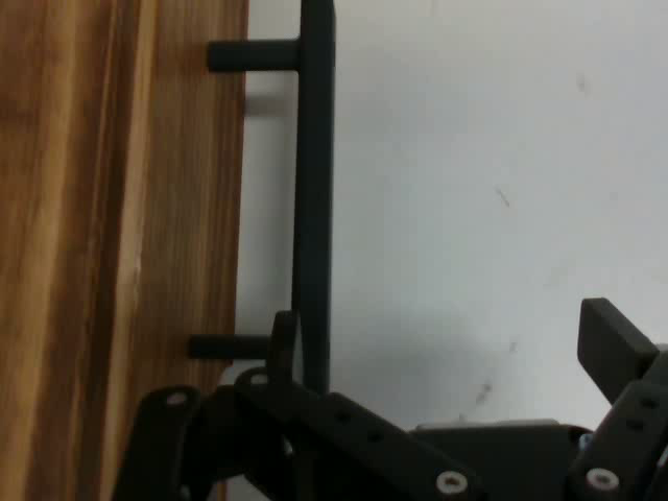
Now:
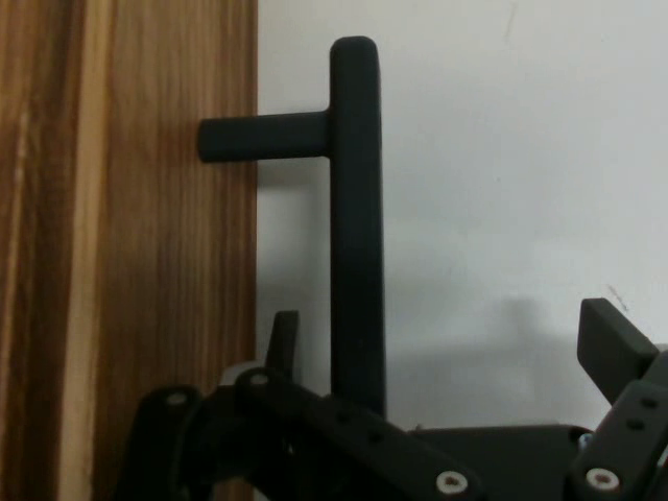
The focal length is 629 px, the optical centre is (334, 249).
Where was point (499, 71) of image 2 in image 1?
[427, 35]
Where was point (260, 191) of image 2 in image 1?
[246, 118]
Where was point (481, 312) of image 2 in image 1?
[405, 206]
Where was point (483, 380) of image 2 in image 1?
[403, 253]
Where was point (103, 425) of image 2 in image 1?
[148, 198]
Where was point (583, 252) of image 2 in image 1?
[479, 164]
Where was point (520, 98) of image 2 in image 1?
[440, 55]
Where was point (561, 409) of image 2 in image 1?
[457, 273]
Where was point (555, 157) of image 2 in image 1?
[463, 97]
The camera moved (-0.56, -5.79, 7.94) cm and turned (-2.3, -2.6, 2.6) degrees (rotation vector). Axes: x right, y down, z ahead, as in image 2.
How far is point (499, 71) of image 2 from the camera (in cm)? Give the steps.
Match in image 1: (427, 35)
Lens distortion: small
Without the rotation = (427, 35) rotated by (2.3, 2.6, -2.6) degrees = (447, 0)
Shift in y = 0 − 71 = -71 px
Pixels from centre = 0 − 249 = -249 px
Depth = (focal length × move down − pixels from centre × move ahead) ÷ shift = (629 × (-5.79) − (-249) × 7.94) ÷ (-71) = (-3641.91 − (-1977.06)) ÷ (-71) = -1664.85 ÷ (-71) = 23.4 cm
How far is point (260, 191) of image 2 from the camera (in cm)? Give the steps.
Match in image 1: (246, 118)
Lens distortion: small
Without the rotation = (246, 118) rotated by (2.3, 2.6, -2.6) degrees = (268, 96)
Shift in y = 96 − 191 = -95 px
Pixels from centre = 96 − 249 = -153 px
Depth = (focal length × move down − pixels from centre × move ahead) ÷ shift = (629 × (-5.79) − (-153) × 7.94) ÷ (-95) = (-3641.91 − (-1214.82)) ÷ (-95) = -2427.09 ÷ (-95) = 25.5 cm
